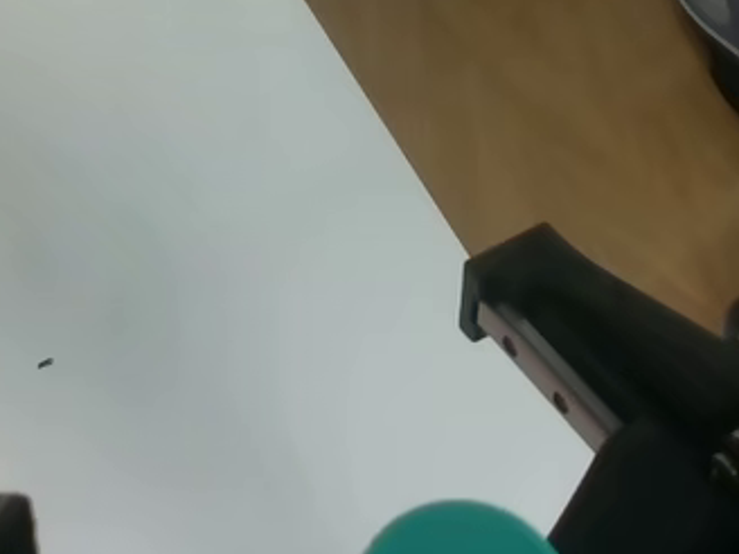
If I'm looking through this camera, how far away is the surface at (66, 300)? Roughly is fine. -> Approximately 19 inches.
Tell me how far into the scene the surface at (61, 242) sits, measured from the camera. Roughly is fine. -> Approximately 20 inches.
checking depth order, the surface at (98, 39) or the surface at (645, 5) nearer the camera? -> The surface at (98, 39).
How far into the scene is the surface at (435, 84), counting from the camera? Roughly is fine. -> Approximately 90 inches.
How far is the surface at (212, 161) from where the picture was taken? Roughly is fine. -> Approximately 23 inches.
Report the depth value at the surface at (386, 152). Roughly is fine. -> Approximately 28 inches.
